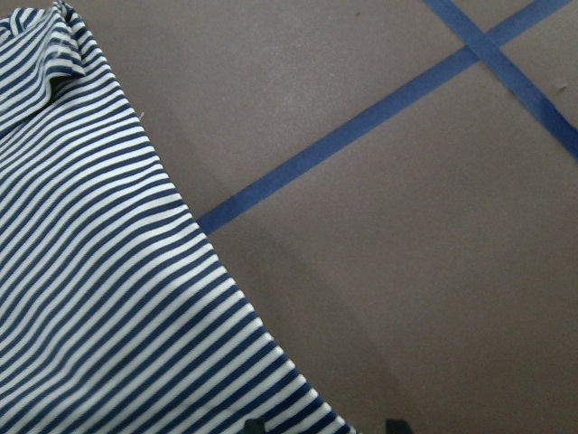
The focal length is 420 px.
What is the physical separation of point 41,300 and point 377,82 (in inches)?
7.12

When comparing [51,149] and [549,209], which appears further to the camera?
[51,149]

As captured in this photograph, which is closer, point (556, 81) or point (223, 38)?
point (556, 81)

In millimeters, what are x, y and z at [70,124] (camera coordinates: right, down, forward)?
(-108, -45, 205)

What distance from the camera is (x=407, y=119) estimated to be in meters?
0.192

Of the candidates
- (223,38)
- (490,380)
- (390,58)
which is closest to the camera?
(490,380)

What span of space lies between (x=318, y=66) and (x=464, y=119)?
0.245 ft

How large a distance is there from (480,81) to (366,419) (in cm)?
15.4

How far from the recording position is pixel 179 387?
0.157 meters

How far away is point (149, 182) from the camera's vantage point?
0.186 m

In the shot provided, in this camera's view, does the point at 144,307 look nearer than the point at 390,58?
Yes

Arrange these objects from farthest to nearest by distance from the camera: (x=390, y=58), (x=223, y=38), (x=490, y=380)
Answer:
1. (x=223, y=38)
2. (x=390, y=58)
3. (x=490, y=380)

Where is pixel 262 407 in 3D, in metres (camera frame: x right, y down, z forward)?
(-0.010, 0.069, 0.151)

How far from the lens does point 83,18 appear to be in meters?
0.247

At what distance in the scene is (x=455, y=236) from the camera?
17.4 cm

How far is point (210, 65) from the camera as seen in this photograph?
0.221m

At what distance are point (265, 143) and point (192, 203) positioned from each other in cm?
4.6

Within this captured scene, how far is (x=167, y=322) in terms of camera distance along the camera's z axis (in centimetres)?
16.1

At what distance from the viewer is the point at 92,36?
22.0 cm

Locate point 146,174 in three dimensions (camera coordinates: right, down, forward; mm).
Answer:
(-65, -18, 188)

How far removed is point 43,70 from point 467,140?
0.687 feet

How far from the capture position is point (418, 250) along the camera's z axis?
0.575 ft

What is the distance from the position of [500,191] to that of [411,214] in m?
0.038
